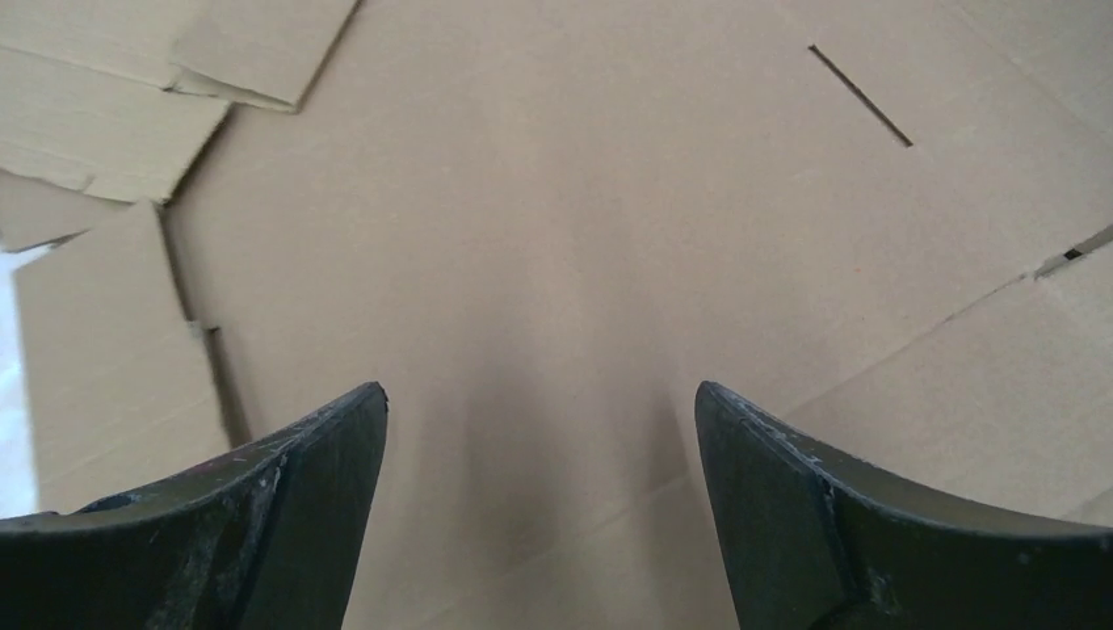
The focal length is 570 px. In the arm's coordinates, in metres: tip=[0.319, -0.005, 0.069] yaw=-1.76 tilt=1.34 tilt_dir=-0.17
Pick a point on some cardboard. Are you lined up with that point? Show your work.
Cardboard: pixel (121, 393)
Spot straight below the gripper: (551, 429)
Gap right in the picture ≈ -0.141 m
Gap up in the picture ≈ 0.012 m
Picture right, in the arm's axes = (cos(yaw), sin(yaw)) = (cos(-1.76), sin(-1.76)) = (-0.188, -0.982)
Picture up, in the arm's axes = (-sin(yaw), cos(yaw)) = (0.982, -0.188)
Move = gap right × picture right + gap up × picture up = -0.141 × (-0.188, -0.982) + 0.012 × (0.982, -0.188) = (0.038, 0.136) m
Goal = tip + move = (0.319, -0.005) + (0.038, 0.136) = (0.357, 0.131) m
Length of the move = √(0.038² + 0.136²) = 0.141 m
Lined up (within 0.02 m)? 0.141 ≥ 0.02, so no
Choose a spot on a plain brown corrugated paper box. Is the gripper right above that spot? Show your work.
Plain brown corrugated paper box: pixel (582, 209)
Spot straight below the gripper: (551, 429)
Gap right in the picture ≈ 0.011 m
Gap up in the picture ≈ 0.081 m
Picture right, in the arm's axes = (cos(yaw), sin(yaw)) = (cos(-1.76), sin(-1.76)) = (-0.188, -0.982)
Picture up, in the arm's axes = (-sin(yaw), cos(yaw)) = (0.982, -0.188)
Move = gap right × picture right + gap up × picture up = 0.011 × (-0.188, -0.982) + 0.081 × (0.982, -0.188) = (0.077, -0.026) m
Goal = tip + move = (0.319, -0.005) + (0.077, -0.026) = (0.396, -0.031) m
Length of the move = √(0.077² + (-0.026)²) = 0.081 m
Lined up (within 0.02 m)? 0.081 ≥ 0.02, so no
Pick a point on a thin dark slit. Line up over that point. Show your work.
Thin dark slit: pixel (856, 91)
Spot straight below the gripper: (551, 429)
Gap right in the picture ≈ 0.122 m
Gap up in the picture ≈ 0.134 m
Picture right, in the arm's axes = (cos(yaw), sin(yaw)) = (cos(-1.76), sin(-1.76)) = (-0.188, -0.982)
Picture up, in the arm's axes = (-sin(yaw), cos(yaw)) = (0.982, -0.188)
Move = gap right × picture right + gap up × picture up = 0.122 × (-0.188, -0.982) + 0.134 × (0.982, -0.188) = (0.109, -0.145) m
Goal = tip + move = (0.319, -0.005) + (0.109, -0.145) = (0.428, -0.150) m
Length of the move = √(0.109² + (-0.145)²) = 0.181 m
Lined up already (within 0.02 m)? 0.181 ≥ 0.02, so no
